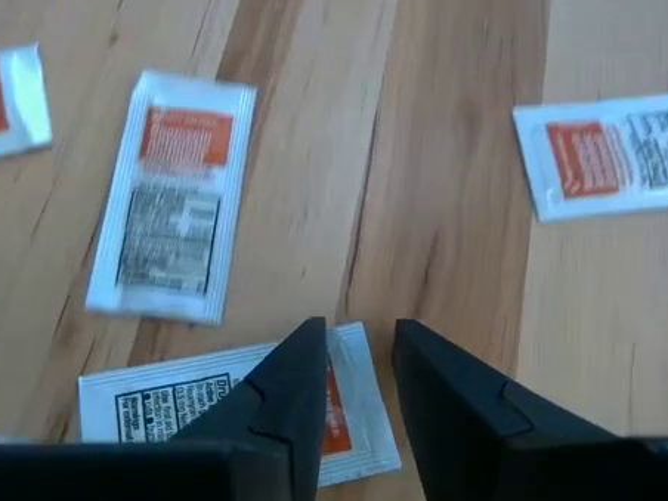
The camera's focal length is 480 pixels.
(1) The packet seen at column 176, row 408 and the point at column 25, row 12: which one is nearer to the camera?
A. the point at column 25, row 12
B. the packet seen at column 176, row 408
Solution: B
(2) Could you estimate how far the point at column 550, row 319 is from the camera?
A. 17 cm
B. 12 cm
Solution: B
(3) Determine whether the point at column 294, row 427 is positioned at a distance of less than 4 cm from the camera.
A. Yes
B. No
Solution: B
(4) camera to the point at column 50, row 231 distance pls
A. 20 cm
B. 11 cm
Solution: B
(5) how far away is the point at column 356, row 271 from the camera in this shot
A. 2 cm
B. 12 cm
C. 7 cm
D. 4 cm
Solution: B
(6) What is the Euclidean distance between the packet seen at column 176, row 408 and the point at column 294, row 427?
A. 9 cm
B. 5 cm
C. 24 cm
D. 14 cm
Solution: B
